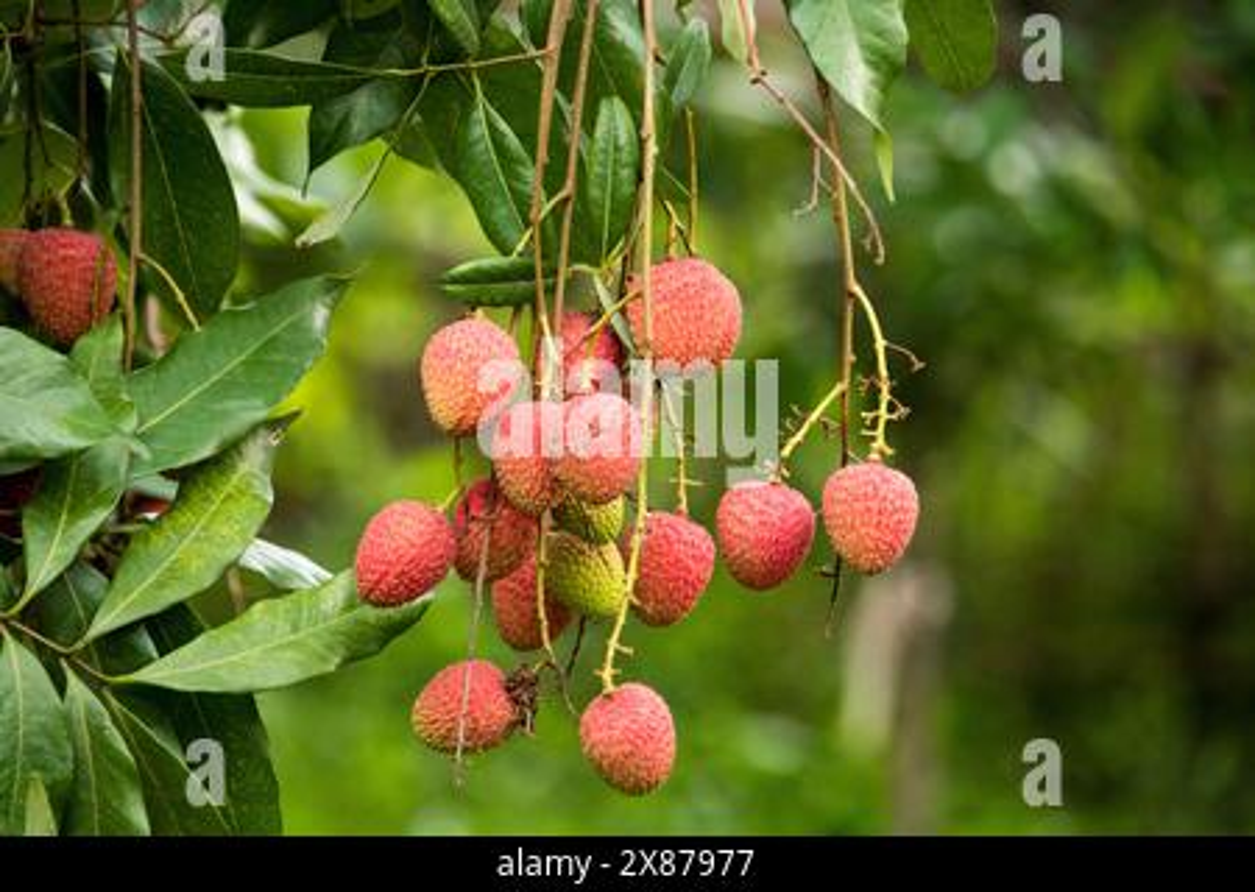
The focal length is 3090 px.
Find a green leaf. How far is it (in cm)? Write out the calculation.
Position in the image: (283, 642)
Edge pixels: (124, 681), (428, 603)
Apparent size = √((428 − 124)² + (681 − 603)²) = 314 px
True size ≈ 9.4 cm
Depth = focal length × true size / apparent size = 3090 × 9.4 / 314 = 92.5 cm
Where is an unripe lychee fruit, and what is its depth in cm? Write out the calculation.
Position in the image: (868, 514)
Edge pixels: (865, 464), (874, 572)
Apparent size = √((874 − 865)² + (572 − 464)²) = 108 px
True size ≈ 3.1 cm
Depth = focal length × true size / apparent size = 3090 × 3.1 / 108 = 88.7 cm
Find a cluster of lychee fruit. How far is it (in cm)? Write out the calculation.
Position in the image: (587, 508)
Edge pixels: (414, 703), (737, 335)
Apparent size = √((737 − 414)² + (703 − 335)²) = 490 px
True size ≈ 13.9 cm
Depth = focal length × true size / apparent size = 3090 × 13.9 / 490 = 87.7 cm
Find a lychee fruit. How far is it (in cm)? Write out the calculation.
Position in the image: (65, 282)
Edge pixels: (59, 229), (73, 341)
Apparent size = √((73 − 59)² + (341 − 229)²) = 113 px
True size ≈ 3.5 cm
Depth = focal length × true size / apparent size = 3090 × 3.5 / 113 = 95.7 cm
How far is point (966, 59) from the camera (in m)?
0.97
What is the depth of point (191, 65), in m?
1.00
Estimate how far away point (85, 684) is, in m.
0.94
